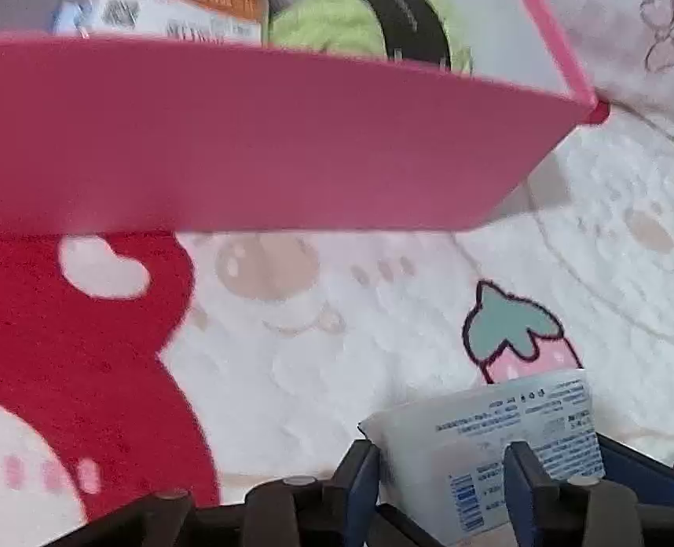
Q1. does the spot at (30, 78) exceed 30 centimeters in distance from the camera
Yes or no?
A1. no

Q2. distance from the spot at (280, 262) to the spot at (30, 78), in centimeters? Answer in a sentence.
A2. The vector from the spot at (280, 262) to the spot at (30, 78) has a length of 14.1 centimeters.

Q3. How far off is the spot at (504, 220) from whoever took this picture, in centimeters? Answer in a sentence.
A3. The range from the camera to the spot at (504, 220) is 32.2 centimeters.

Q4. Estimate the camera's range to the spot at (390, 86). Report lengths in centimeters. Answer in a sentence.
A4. In this image, the depth of the spot at (390, 86) is roughly 19.6 centimeters.

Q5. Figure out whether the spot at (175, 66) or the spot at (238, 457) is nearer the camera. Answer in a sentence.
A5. Weighing the spot at (238, 457) against the spot at (175, 66) for camera distance, the nearer is the spot at (175, 66).

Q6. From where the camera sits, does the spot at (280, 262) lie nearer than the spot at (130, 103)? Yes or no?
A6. no

